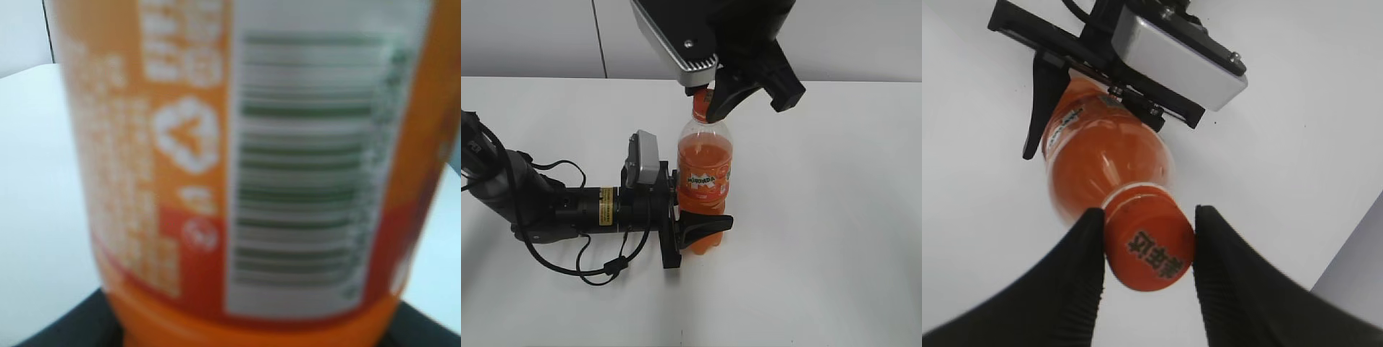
* **tool tip to the cap at 1151,245:** 1 cm
